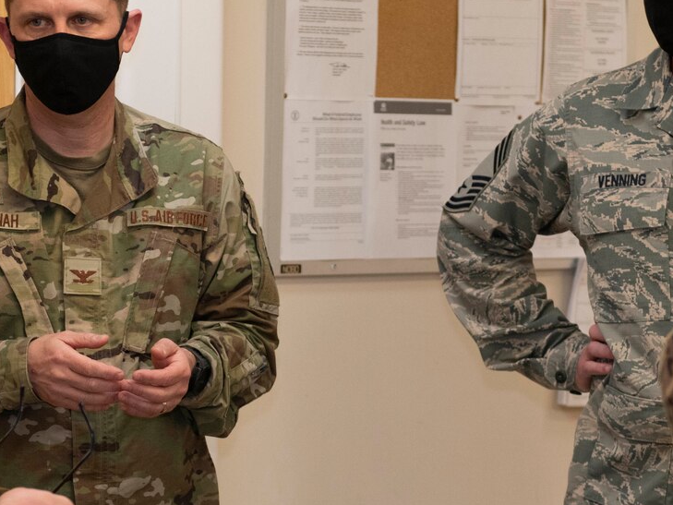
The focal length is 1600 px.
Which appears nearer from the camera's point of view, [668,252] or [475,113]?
[668,252]

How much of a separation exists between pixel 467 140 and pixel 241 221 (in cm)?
80

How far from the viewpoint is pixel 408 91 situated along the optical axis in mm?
3129

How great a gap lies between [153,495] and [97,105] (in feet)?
1.95

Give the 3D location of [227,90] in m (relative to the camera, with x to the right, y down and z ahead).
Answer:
(-0.20, -0.29, 2.95)

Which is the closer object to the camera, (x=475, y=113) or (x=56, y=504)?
(x=56, y=504)

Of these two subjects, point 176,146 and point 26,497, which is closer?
point 26,497

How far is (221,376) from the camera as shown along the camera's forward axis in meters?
2.36

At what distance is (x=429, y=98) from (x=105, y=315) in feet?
3.27

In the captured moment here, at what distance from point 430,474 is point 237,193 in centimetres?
89

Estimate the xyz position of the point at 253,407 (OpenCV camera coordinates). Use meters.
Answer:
(-0.16, 0.29, 2.98)

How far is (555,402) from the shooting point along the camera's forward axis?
10.9 ft

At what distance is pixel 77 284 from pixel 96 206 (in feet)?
0.42

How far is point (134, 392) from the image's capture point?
7.32ft

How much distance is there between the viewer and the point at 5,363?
2.23m

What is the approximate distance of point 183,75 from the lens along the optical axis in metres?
2.78

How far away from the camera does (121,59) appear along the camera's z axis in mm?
2631

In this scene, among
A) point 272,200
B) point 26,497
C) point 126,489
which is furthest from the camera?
point 272,200

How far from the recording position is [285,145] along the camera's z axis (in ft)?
9.83

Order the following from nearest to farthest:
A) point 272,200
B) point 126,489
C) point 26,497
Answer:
point 26,497
point 126,489
point 272,200

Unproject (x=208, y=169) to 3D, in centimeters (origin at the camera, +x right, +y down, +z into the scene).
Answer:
(-20, -13, 253)

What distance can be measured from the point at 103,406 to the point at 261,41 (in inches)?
39.4

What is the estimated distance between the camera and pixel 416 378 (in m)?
3.16
